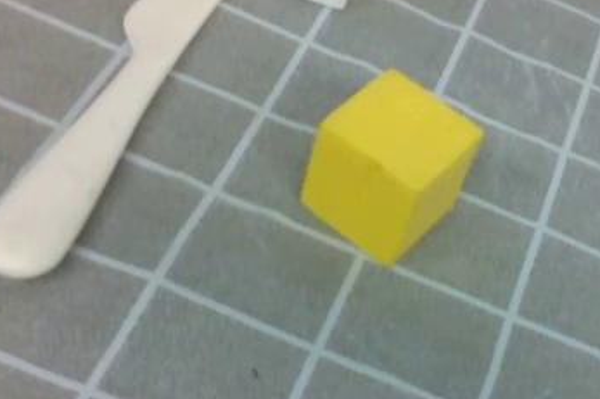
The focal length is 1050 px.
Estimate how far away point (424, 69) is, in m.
0.37
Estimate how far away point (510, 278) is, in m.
0.32
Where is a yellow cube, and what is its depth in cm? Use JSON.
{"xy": [393, 164], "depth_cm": 29.0}
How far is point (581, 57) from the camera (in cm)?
39.3
